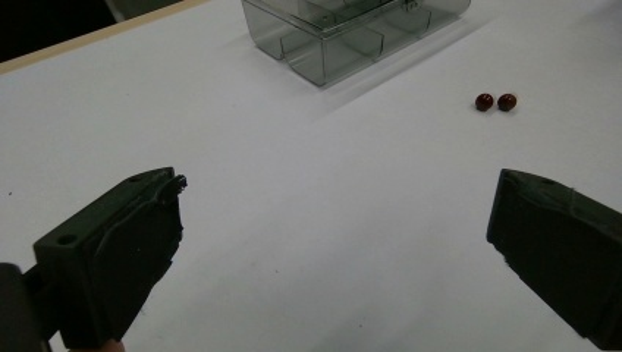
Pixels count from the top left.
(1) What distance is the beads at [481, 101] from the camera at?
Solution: 218 mm
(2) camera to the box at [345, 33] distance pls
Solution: 233 mm
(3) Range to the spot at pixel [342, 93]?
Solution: 250 mm
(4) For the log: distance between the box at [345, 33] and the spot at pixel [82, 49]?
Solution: 307 mm
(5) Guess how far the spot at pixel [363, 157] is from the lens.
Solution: 202 mm
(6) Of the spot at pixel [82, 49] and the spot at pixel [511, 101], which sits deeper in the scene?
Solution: the spot at pixel [82, 49]
